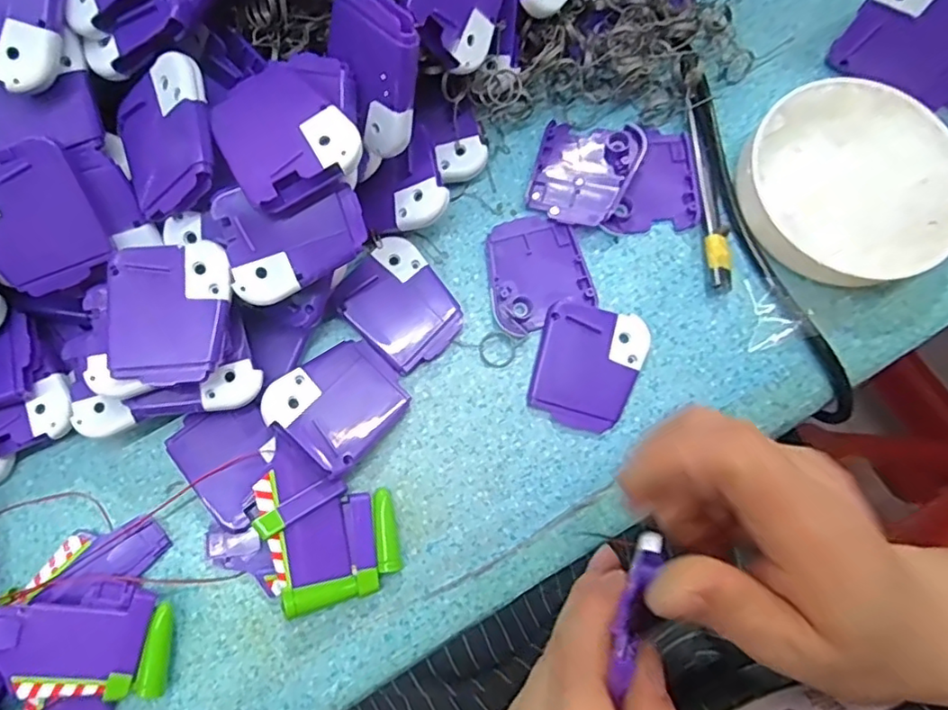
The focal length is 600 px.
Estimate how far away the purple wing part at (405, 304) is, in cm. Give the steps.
Opposite edges: (357, 261), (445, 349)
Real span ≈ 6.5 cm
Span in the image = sqrt((445 - 357)^2 + (349 - 261)^2) = 124 px
Depth = focal length * real span / span in the image = 600 * 6.5 / 124 = 31.5 cm
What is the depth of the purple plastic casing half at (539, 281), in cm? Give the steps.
Opposite edges: (498, 225), (539, 330)
Real span ≈ 6.0 cm
Span in the image = sqrt((539 - 498)^2 + (330 - 225)^2) = 113 px
Depth = focal length * real span / span in the image = 600 * 6.0 / 113 = 31.9 cm
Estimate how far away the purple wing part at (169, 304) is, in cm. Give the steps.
Opposite edges: (169, 245), (169, 386)
Real span ≈ 6.1 cm
Span in the image = 386 - 245 = 141 px
Depth = focal length * real span / span in the image = 600 * 6.1 / 141 = 26.0 cm
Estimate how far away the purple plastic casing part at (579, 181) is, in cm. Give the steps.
Opposite edges: (532, 174), (636, 174)
Real span ≈ 5.6 cm
Span in the image = 636 - 532 = 104 px
Depth = focal length * real span / span in the image = 600 * 5.6 / 104 = 32.3 cm
